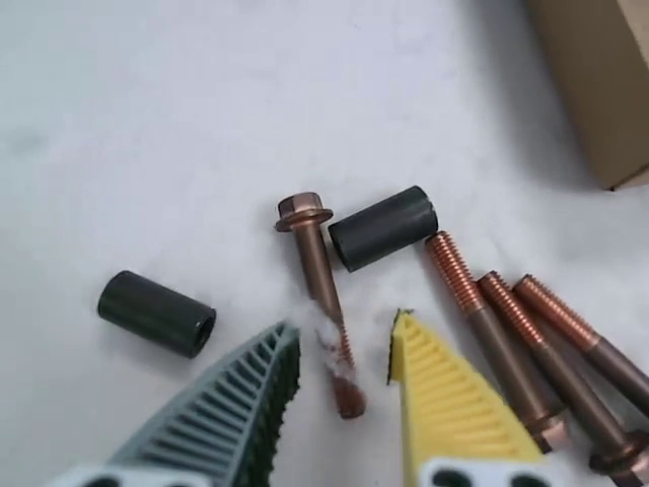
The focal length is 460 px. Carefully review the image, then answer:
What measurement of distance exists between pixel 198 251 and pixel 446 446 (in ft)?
0.40

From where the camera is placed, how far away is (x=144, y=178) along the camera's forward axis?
0.18m

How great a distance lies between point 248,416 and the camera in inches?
3.57

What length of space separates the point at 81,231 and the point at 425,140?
14.1cm

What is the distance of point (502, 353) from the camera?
5.91 inches

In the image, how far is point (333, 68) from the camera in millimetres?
194

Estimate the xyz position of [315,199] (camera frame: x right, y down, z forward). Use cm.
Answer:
(-0.3, -1.6, 16.0)

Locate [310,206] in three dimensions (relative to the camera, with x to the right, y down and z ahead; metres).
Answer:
(-0.005, -0.014, 0.157)

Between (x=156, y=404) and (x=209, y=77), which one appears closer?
(x=156, y=404)

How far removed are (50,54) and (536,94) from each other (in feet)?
0.69

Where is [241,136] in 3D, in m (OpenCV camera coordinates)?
(-0.034, -0.045, 0.188)

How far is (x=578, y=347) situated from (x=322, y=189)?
0.10 metres

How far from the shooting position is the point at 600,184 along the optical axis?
17.4 centimetres

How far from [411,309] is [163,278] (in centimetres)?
9.2

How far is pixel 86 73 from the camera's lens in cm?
19.8

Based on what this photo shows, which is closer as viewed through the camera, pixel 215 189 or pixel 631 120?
pixel 631 120

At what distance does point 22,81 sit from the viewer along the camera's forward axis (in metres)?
0.20

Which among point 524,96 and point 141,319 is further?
point 524,96

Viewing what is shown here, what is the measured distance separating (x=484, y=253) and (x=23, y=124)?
7.69 inches

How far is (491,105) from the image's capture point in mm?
187

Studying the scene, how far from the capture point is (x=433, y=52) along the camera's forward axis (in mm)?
195
